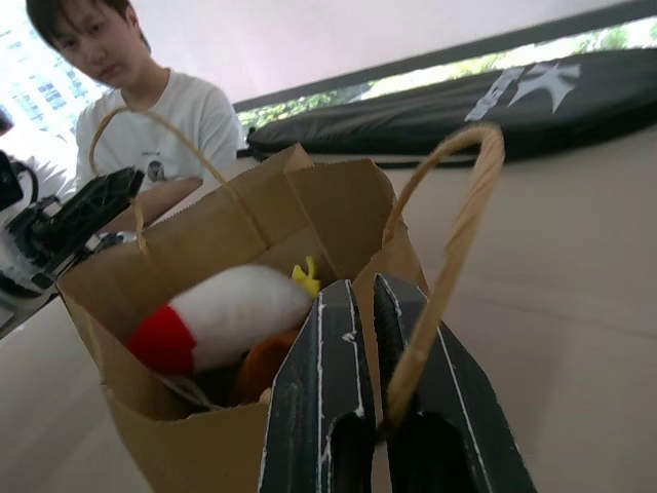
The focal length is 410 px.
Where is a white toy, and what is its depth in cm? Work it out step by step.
Pixel: (222, 314)
Edge pixels: (198, 285), (240, 358)
Span in the image = √((240 - 198)² + (358 - 285)²) = 84 px
Physical span ≈ 6.1 cm
Distance from the camera = focal length · physical span / span in the image = 410 · 6.1 / 84 = 29.8 cm
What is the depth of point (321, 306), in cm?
7.8
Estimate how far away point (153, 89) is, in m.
0.88
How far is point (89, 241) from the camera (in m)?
0.34
